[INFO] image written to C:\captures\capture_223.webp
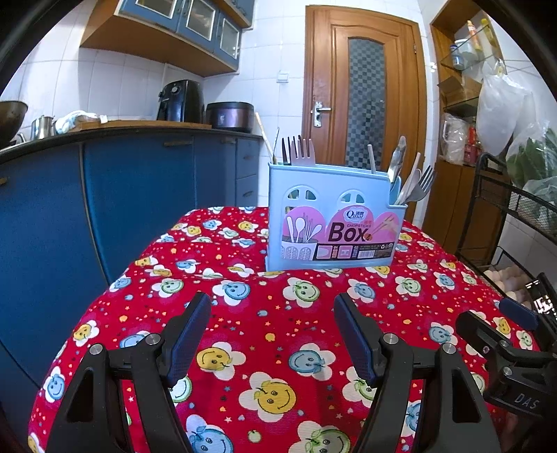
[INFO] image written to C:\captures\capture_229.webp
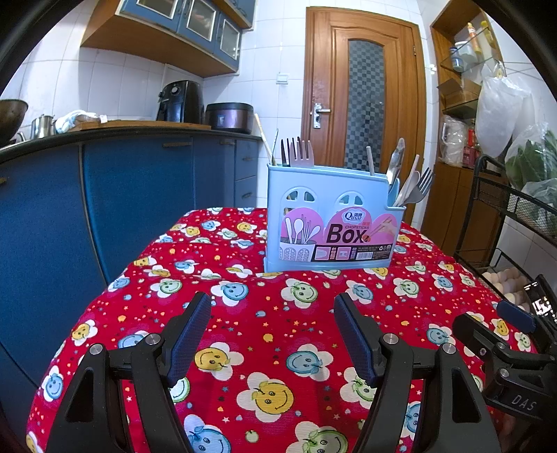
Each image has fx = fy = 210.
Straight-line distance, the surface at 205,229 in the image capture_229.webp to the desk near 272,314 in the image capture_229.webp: 262 mm.
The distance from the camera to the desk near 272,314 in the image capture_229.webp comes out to 206 mm.
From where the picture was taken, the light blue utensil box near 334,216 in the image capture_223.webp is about 242 mm away.
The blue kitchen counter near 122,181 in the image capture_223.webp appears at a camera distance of 454 mm.
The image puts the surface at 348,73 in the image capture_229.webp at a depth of 1054 mm.
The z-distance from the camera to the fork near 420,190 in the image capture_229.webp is 237 mm.
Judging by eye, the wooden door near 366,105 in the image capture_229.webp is 1127 mm from the camera.
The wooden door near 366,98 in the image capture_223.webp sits 1101 mm from the camera.
